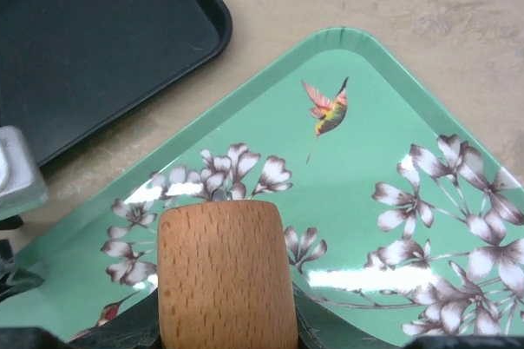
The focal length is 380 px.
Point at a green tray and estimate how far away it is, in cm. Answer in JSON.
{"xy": [433, 253], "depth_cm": 29.4}
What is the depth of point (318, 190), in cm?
31.6
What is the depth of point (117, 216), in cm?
33.7
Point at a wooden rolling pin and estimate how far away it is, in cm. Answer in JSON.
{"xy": [225, 293], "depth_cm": 8.1}
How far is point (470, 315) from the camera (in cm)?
28.2
